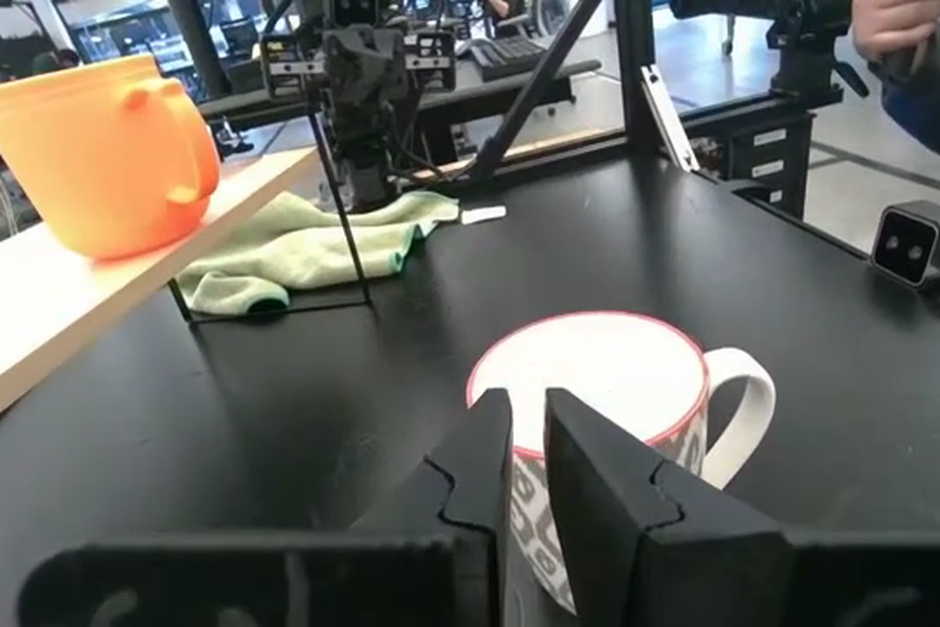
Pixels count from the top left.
To keep a tool well away from the orange mug at (98, 131), on which side of the cup at (613, 356) should it wait, right or left in the image? Right.
For an observer opposite the camera and looking at it, does the handle at (733, 364) appear to the right of the orange mug at (98, 131)? No.
Scanning this photo from bottom to top, which do you reach first, the handle at (733, 364) or the orange mug at (98, 131)? The handle.
Which way, left or right, should you tell someone standing in front of the camera and facing it to turn so the handle at (733, 364) is straight ahead? Left.
